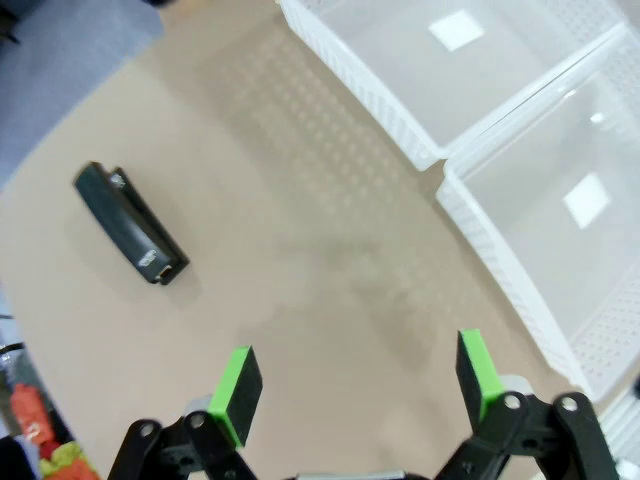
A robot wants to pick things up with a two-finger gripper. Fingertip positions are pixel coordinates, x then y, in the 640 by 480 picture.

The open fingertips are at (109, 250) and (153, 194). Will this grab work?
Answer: Yes

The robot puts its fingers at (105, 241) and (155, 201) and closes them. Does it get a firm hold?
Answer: Yes

